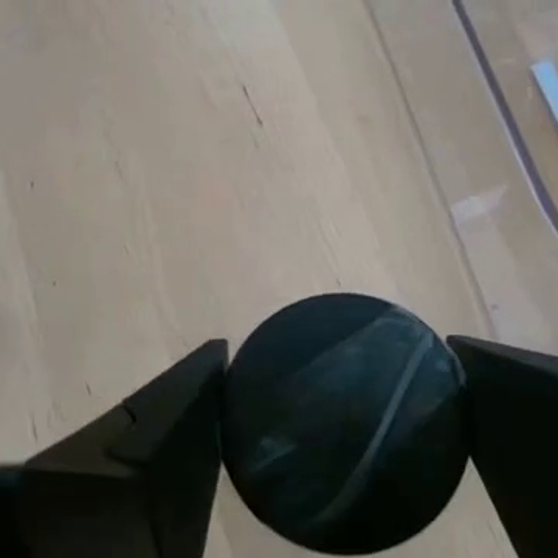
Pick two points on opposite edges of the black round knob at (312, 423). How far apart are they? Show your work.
True size ~ 4.4 cm
Opposite edges: (222, 423), (462, 423)
Size in the image = 462 - 222 = 240 px
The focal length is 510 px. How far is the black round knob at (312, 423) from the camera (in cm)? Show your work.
Distance from the camera = focal length * true size / size in the image = 510 * 4.4 / 240 = 9.3 cm
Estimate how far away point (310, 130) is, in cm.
21.9
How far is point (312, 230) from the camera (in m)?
0.208
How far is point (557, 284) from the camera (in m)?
0.196
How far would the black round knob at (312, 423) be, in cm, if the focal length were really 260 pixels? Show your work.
Distance from the camera = focal length * true size / size in the image = 260 * 4.4 / 240 = 4.8 cm
